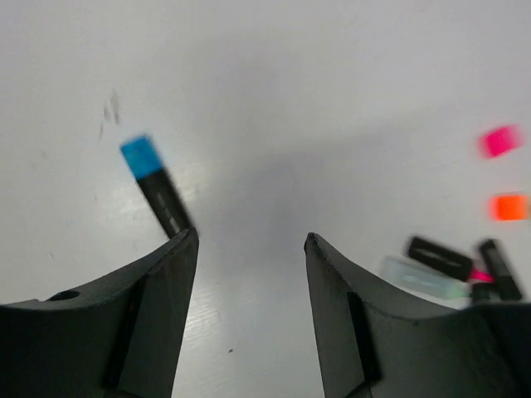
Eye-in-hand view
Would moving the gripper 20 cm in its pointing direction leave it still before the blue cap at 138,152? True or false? false
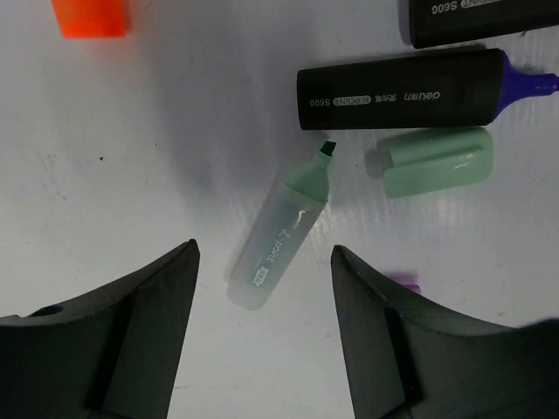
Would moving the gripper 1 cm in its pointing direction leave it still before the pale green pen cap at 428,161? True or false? true
